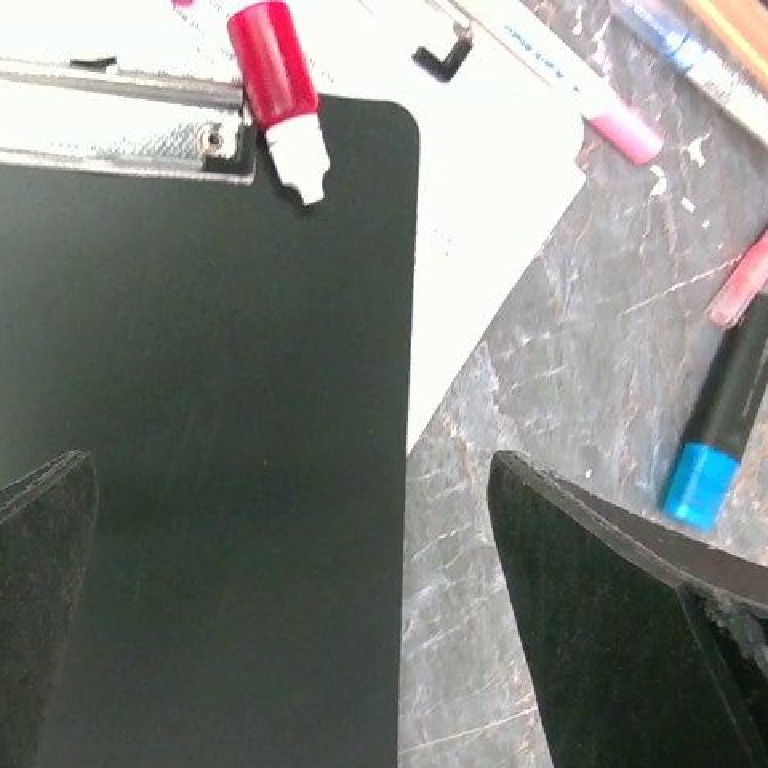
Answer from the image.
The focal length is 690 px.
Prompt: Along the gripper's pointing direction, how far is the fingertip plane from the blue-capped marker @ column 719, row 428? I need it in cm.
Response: Close to 8.9 cm.

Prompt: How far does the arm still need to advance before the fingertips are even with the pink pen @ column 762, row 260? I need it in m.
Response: That'd be 0.147 m.

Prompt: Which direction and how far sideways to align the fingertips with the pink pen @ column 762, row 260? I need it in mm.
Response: 201 mm right or so.

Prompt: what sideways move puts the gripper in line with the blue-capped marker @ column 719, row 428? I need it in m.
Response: For the blue-capped marker @ column 719, row 428: 0.180 m right.

